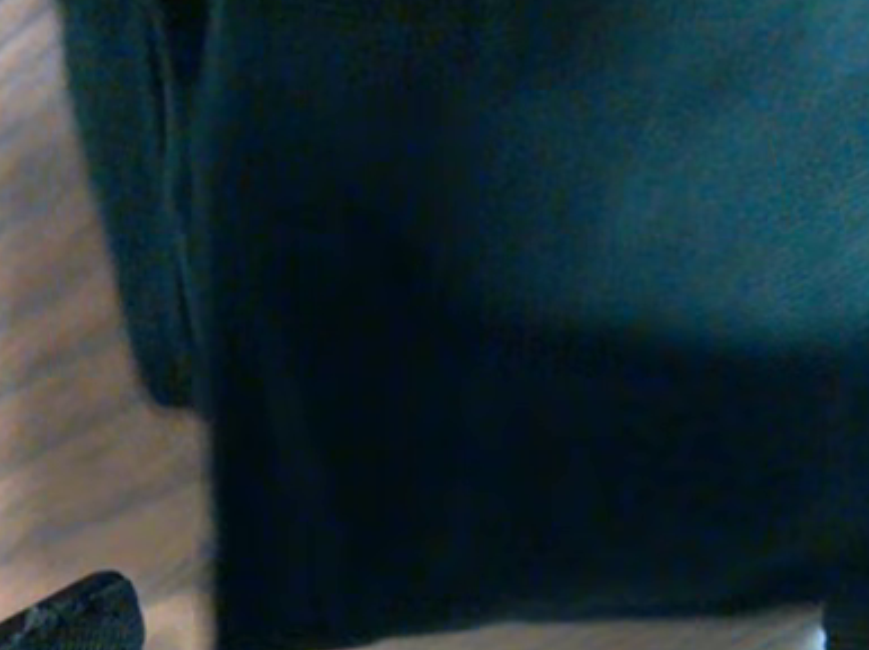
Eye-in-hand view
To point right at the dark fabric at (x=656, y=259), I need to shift 0.024 meters right and 0.039 meters up.
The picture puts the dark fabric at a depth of 0.101 meters.
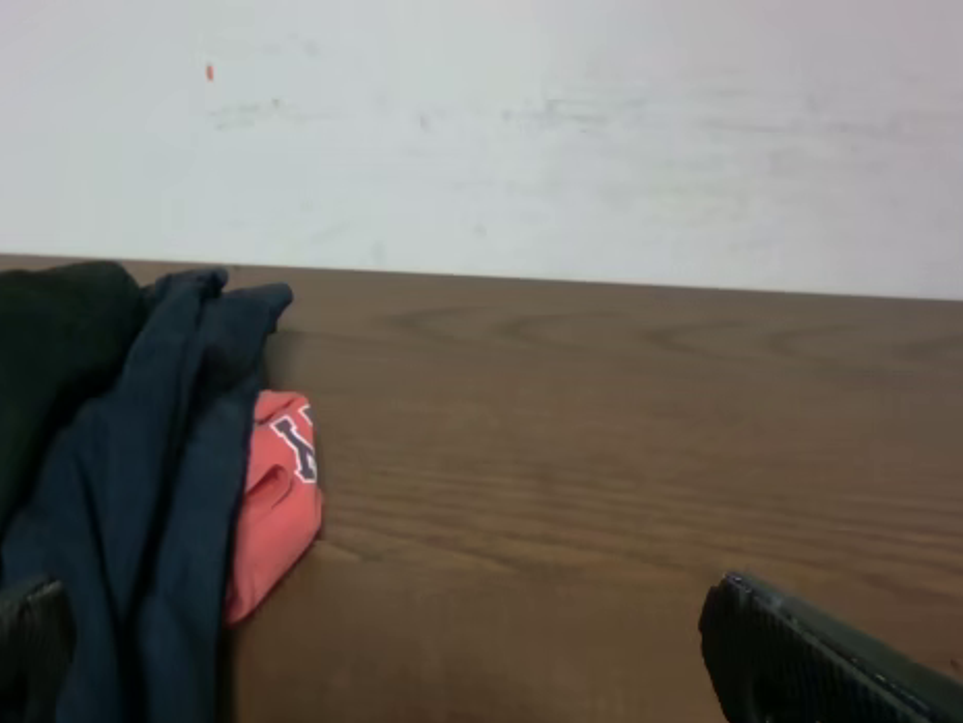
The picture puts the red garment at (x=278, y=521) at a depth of 0.306 meters.
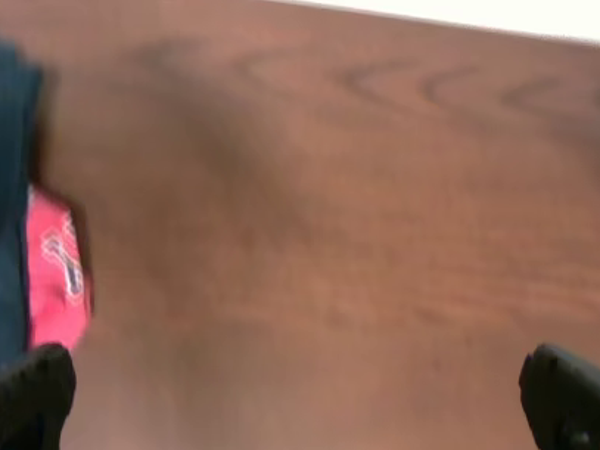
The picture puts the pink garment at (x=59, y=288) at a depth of 0.324 meters.
